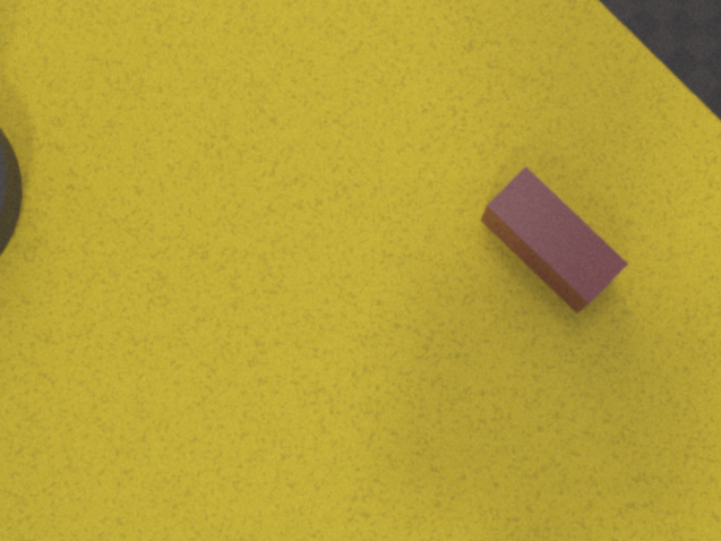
Input: What's the distance to the block at pixel x=552, y=240 from the camera position?
Output: The block at pixel x=552, y=240 sits about 57.2 centimeters away.
Input: distance from camera to the spot at x=540, y=255?
Output: Depth: 57.1 centimeters.
Input: How far away does the spot at x=532, y=220 sit from the point where this was shot?
Output: I'd estimate 57.4 centimeters.
Input: Depth reading at the spot at x=288, y=309?
Output: Depth: 60.4 centimeters.
